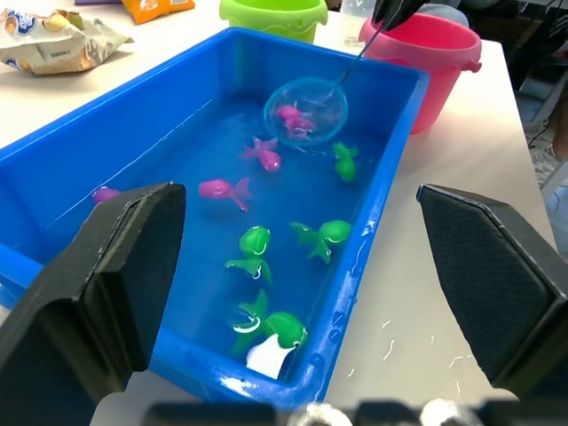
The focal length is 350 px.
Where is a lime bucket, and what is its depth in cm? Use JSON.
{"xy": [293, 19], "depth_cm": 35.6}
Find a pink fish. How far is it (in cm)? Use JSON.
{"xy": [217, 188], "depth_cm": 25.2}
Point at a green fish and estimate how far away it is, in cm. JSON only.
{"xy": [346, 169], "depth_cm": 28.4}
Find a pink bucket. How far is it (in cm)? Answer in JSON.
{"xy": [453, 53], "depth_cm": 31.4}
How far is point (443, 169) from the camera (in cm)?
34.5
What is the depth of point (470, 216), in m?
0.075
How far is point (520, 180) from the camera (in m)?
0.351
